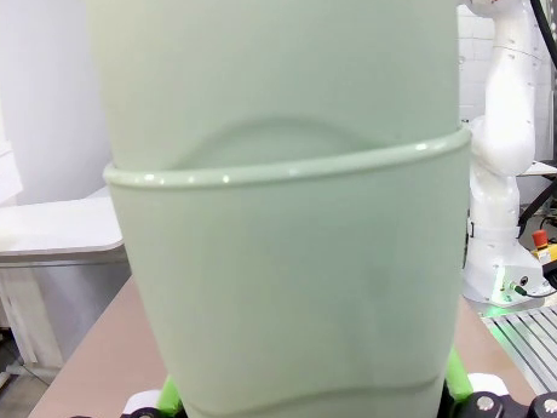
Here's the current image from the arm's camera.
For this image, is the camera closer to the surface at 470,240 or not, when compared with the held cups at pixel 281,160? Answer yes or no.
Answer:
no
Farther one, the surface at 425,349 or the surface at 17,240?
Answer:
surface at 17,240
Tell me the distance from the viewpoint to the surface at 144,318. In centimetres, please. Just the number.
Answer:
68.3
